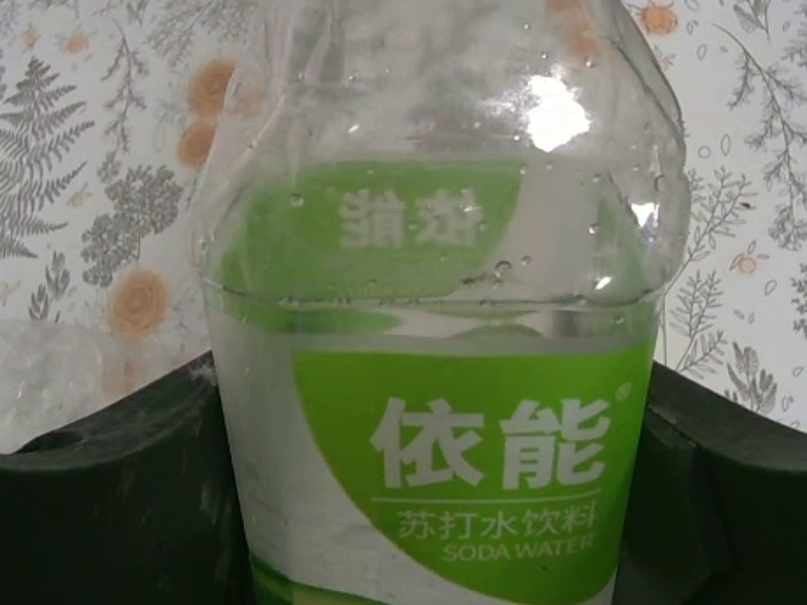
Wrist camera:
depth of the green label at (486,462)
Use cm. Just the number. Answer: 7.4
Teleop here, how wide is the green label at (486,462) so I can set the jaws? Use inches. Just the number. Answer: 1.3
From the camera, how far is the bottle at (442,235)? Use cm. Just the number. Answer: 6.9
